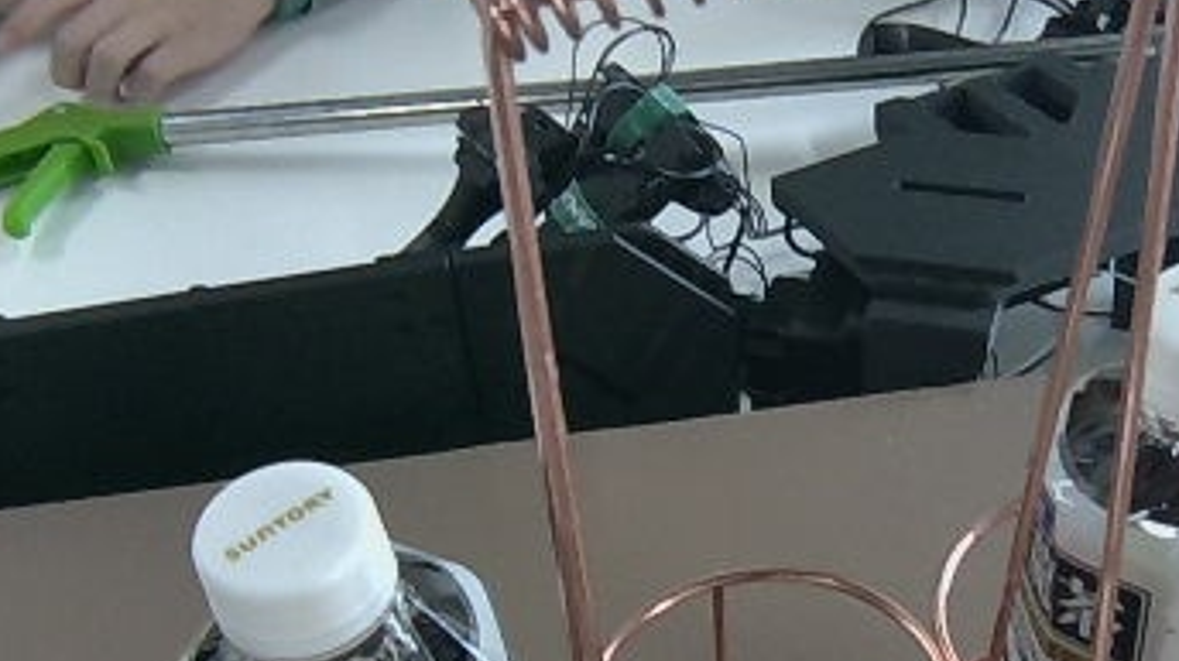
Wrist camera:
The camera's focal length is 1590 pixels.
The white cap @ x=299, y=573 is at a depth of 27 cm.
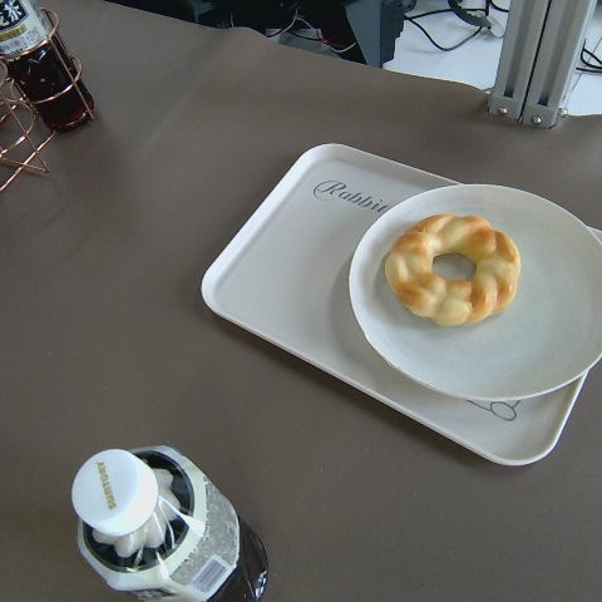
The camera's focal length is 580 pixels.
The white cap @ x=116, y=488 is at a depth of 23 cm.
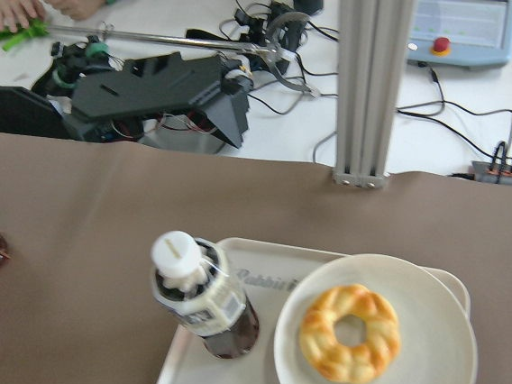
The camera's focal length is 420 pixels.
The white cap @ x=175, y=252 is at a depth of 32 cm.
